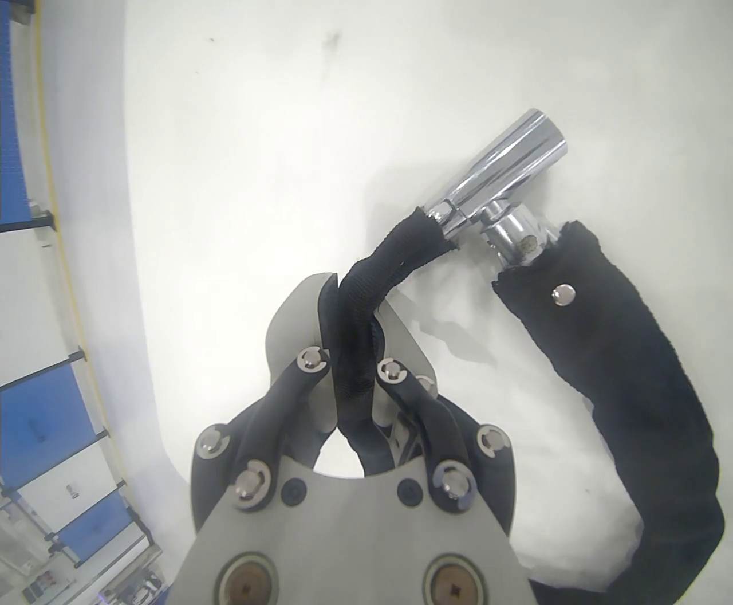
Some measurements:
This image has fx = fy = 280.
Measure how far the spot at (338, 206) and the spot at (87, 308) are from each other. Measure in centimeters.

305.7 cm

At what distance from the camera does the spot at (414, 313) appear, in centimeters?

14.1 cm

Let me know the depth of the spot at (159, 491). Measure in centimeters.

299.7 cm

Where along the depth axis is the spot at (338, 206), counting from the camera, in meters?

0.139 m

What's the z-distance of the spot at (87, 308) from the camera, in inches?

86.3 in

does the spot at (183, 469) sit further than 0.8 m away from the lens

nope

